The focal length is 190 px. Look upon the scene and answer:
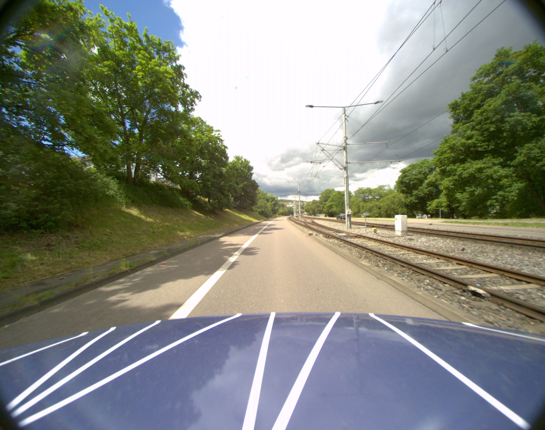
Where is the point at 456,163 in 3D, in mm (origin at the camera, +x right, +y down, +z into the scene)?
(22393, -6527, 23406)

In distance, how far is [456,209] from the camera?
44895 mm

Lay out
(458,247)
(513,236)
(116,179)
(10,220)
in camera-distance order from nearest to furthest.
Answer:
(10,220), (458,247), (513,236), (116,179)

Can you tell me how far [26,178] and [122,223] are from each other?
4.39 m

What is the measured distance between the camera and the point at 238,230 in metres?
20.1

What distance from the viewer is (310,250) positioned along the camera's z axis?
29.0ft

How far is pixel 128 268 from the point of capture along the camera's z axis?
5.42 m

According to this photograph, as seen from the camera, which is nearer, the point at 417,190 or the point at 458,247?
the point at 458,247

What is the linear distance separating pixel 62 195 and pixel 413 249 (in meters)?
13.8

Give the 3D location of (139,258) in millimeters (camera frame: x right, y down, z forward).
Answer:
(-5161, 1599, 7389)

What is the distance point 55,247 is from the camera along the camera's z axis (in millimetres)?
6323

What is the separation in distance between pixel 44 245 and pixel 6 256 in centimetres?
104

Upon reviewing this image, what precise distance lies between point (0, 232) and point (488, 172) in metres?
32.8

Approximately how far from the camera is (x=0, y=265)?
4801 millimetres

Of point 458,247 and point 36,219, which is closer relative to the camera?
point 36,219

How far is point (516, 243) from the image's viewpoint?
8.05 metres

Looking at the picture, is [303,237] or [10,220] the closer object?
[10,220]

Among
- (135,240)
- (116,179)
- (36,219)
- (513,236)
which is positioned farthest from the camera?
(116,179)

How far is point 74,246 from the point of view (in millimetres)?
6844

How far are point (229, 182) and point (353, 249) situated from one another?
21.7 meters

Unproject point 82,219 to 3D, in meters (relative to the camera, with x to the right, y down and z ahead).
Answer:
(-8.82, 0.12, 8.86)

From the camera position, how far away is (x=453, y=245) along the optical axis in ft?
26.8

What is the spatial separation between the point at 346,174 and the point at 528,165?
16.2 metres
